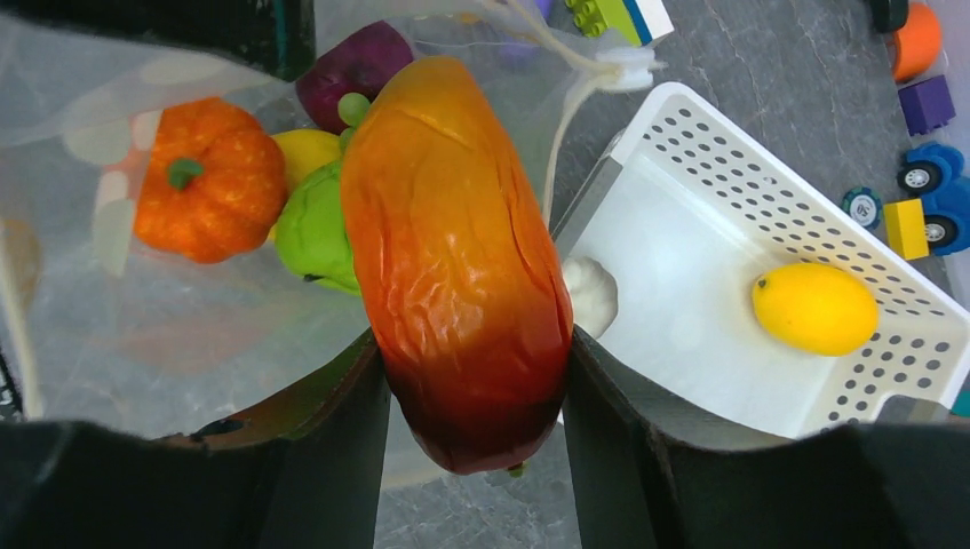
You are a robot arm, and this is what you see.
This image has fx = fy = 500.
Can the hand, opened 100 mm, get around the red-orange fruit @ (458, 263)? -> yes
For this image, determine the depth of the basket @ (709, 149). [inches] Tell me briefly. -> Measured from the camera, the basket @ (709, 149) is 12.9 in away.
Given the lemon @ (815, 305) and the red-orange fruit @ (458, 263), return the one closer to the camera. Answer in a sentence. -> Of the lemon @ (815, 305) and the red-orange fruit @ (458, 263), the one in front from the camera's view is the red-orange fruit.
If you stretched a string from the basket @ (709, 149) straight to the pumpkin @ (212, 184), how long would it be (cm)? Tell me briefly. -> The basket @ (709, 149) and the pumpkin @ (212, 184) are 29.7 cm apart.
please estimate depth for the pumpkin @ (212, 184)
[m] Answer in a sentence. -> The pumpkin @ (212, 184) has a depth from the camera of 0.227 m.
